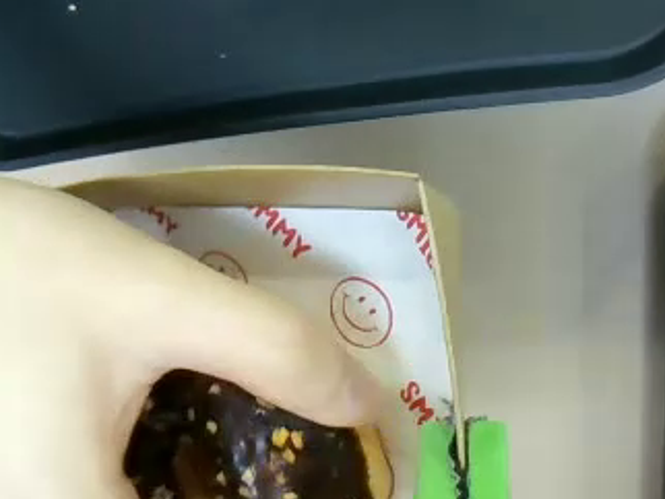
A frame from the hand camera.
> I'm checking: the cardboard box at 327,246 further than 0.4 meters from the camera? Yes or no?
No
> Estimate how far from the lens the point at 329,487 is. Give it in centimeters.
17.7 centimeters or so.
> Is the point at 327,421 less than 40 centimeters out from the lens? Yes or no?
Yes
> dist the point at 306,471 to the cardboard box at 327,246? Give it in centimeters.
I'd say 5.5 centimeters.
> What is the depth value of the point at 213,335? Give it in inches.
Estimated at 6.0 inches.
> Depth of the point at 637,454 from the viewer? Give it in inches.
Around 13.6 inches.
